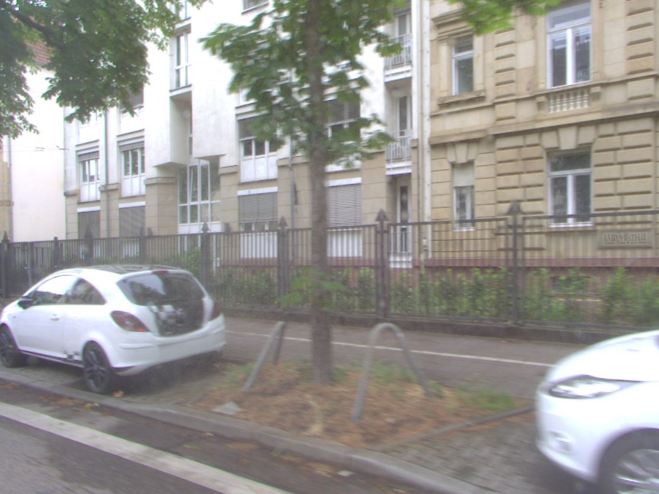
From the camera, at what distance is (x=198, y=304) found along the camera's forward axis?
6480 millimetres

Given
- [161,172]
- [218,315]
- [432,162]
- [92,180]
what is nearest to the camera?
[218,315]

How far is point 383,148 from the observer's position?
18.4ft

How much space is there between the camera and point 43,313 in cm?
680

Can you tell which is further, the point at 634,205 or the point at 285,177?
the point at 285,177

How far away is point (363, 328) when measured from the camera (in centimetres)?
918

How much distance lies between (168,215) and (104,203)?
487 centimetres

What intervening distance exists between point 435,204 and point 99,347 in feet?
36.4

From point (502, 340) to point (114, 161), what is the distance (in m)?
22.7

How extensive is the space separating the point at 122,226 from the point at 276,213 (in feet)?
33.3

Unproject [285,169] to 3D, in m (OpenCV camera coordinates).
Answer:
(-1.64, -2.78, 18.49)

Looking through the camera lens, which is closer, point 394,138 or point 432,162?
point 394,138

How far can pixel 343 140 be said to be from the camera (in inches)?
194

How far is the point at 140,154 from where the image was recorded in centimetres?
2409

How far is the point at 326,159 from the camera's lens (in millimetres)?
5034

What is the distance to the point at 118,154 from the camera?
81.6 ft

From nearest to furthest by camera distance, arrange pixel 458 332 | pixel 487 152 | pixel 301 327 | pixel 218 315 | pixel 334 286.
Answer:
pixel 334 286 < pixel 218 315 < pixel 458 332 < pixel 301 327 < pixel 487 152

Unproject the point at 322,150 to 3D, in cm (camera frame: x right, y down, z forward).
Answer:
(-6, -96, 502)

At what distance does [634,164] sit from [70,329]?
40.9 ft

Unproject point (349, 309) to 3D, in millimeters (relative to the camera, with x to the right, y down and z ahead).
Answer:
(430, 1241, 9887)

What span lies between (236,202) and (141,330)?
14.5 metres

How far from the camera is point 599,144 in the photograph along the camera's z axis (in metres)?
12.0

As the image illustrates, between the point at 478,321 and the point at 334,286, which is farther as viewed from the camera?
the point at 478,321
